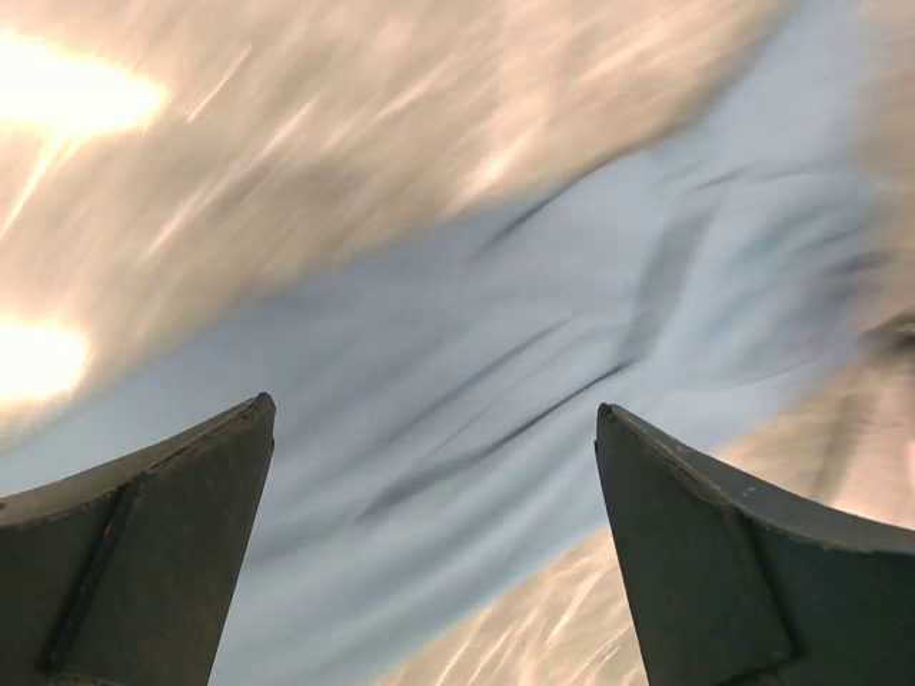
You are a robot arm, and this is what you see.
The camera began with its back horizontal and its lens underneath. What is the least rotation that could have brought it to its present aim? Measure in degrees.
33
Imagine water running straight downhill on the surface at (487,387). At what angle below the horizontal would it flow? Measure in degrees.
0
